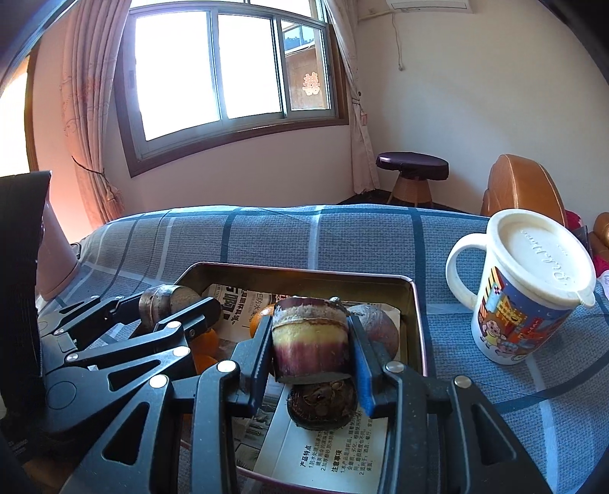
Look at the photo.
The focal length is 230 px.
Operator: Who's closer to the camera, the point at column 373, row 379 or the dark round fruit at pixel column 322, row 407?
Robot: the point at column 373, row 379
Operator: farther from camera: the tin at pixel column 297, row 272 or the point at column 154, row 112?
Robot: the point at column 154, row 112
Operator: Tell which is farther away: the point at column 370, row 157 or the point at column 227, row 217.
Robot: the point at column 370, row 157
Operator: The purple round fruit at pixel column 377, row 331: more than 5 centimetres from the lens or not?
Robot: yes
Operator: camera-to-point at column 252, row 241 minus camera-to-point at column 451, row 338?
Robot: 8.5 centimetres
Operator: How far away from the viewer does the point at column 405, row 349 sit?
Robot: 16.0 centimetres
